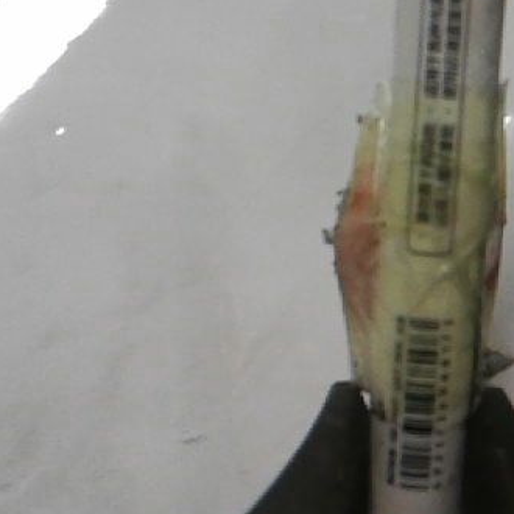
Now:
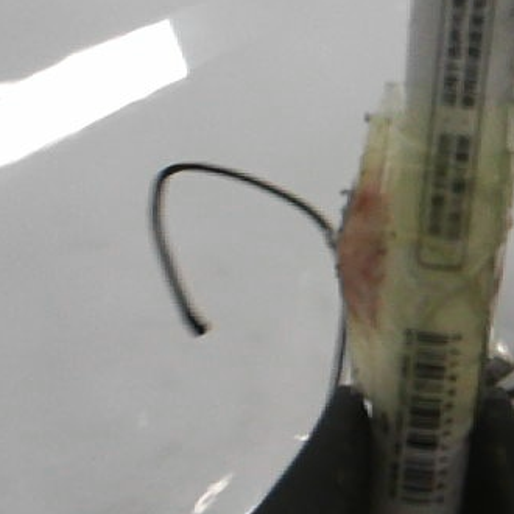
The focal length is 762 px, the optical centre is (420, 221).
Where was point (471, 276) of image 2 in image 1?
moved
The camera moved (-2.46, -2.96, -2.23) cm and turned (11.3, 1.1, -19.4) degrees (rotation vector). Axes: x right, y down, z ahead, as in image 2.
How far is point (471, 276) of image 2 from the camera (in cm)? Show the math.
In image 1: it moved, so can't triangulate
Depth by eye ≈ 8.7 cm
